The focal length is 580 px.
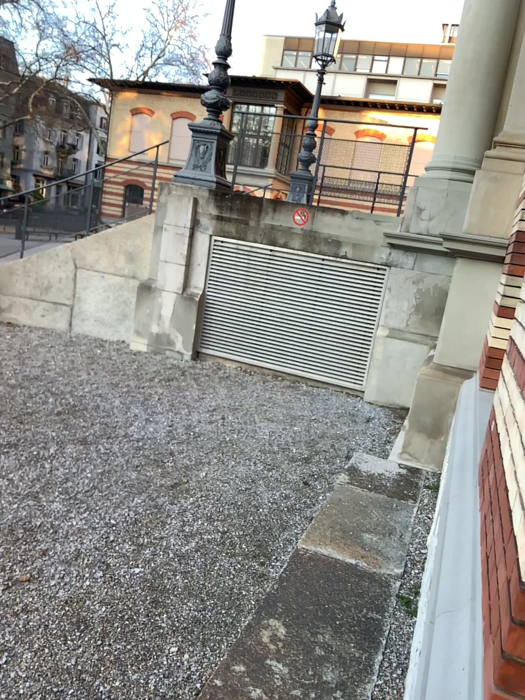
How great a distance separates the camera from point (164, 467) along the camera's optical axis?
4.17m

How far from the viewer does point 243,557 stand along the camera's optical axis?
3145 millimetres

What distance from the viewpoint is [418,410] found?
16.2 feet

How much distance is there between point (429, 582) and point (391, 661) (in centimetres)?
88

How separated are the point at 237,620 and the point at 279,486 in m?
1.57

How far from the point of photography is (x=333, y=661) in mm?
2410

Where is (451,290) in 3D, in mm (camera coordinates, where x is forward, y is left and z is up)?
(4879, -1582, 438)

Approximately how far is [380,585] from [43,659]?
1.65 metres

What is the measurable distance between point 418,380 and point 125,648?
10.9ft

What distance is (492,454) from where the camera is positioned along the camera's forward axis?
2.25m

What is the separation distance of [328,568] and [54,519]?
1.52 m

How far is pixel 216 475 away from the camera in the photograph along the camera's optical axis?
4.17 m

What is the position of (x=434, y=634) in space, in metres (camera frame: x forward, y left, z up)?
(1.53, -0.45, -0.76)

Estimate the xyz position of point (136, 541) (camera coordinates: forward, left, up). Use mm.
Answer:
(3127, 668, -1065)

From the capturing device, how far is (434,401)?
16.0 feet

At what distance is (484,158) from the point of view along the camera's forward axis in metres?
4.66

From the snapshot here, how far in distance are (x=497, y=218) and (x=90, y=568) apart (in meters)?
3.79

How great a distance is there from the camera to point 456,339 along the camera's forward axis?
4844mm
